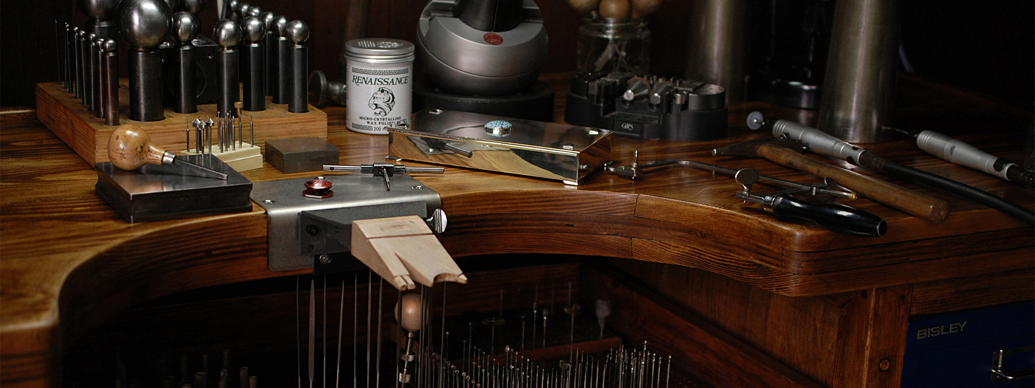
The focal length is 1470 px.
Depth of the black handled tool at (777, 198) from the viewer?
3.9 ft
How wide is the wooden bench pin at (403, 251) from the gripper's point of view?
0.2 ft
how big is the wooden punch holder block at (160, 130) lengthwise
0.9 ft
